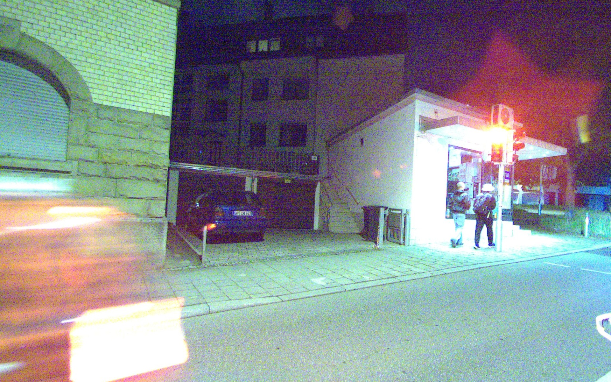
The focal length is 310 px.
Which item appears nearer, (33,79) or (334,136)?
(33,79)

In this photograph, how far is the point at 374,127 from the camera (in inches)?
446

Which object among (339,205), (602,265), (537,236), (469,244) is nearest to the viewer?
(602,265)

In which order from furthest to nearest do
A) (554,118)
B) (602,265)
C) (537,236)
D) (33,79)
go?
(554,118) > (537,236) > (602,265) > (33,79)

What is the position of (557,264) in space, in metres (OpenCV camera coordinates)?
(5.67, 1.54, 7.12)

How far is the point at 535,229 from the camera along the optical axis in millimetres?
13158

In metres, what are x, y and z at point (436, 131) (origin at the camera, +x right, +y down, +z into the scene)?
(3.84, -1.78, 9.36)

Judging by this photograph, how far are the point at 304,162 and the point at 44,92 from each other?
9700 millimetres

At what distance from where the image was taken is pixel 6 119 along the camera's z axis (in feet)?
15.5

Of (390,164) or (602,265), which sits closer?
(602,265)

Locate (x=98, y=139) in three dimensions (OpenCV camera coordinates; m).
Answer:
(-3.44, -0.85, 5.14)

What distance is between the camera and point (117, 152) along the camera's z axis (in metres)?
5.25

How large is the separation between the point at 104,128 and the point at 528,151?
42.8 ft

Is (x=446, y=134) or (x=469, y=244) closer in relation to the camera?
(x=469, y=244)

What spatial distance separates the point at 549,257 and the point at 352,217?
21.7 feet

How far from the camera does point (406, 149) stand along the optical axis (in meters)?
9.20

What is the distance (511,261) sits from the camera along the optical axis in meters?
7.24

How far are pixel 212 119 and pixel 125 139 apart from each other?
14713mm

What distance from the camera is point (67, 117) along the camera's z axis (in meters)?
4.92

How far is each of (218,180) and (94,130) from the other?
7.39 meters

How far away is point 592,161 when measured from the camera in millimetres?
35071

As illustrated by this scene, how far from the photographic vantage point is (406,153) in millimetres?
9149

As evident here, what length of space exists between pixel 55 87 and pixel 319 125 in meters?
13.6
